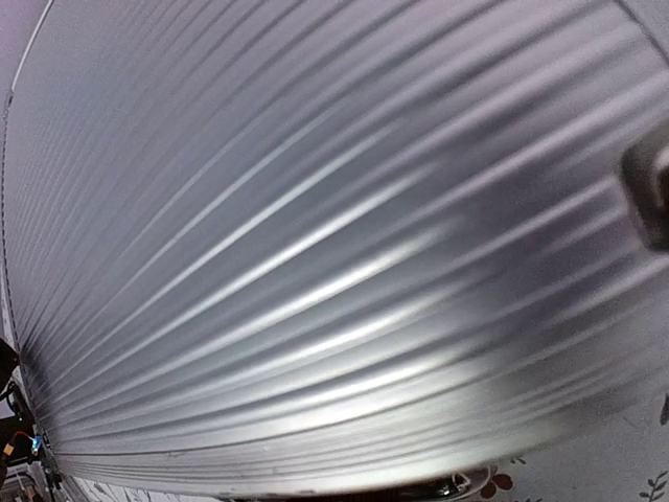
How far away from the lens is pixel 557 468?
7.0 cm

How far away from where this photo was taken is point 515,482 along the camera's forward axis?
0.075 meters

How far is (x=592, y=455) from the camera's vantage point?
66mm

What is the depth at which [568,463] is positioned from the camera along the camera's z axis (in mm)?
69

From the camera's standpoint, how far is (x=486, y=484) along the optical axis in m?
0.078

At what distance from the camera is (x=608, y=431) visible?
0.064m
